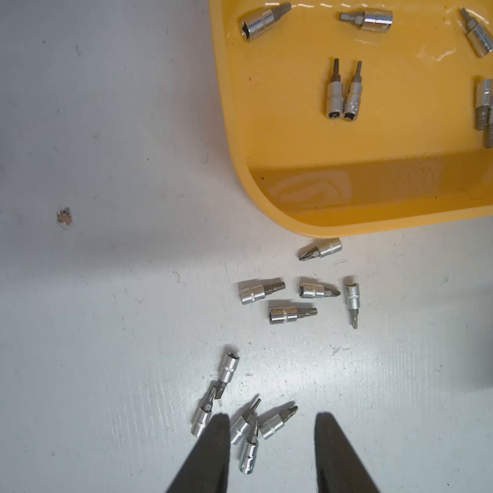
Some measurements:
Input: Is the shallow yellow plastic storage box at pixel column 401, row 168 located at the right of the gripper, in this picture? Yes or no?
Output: yes
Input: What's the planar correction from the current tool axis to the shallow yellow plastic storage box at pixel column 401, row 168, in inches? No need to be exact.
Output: Shift 5 in to the right and 2 in up.
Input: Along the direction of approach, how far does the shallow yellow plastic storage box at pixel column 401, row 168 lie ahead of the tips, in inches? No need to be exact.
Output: I'd say 6 in.
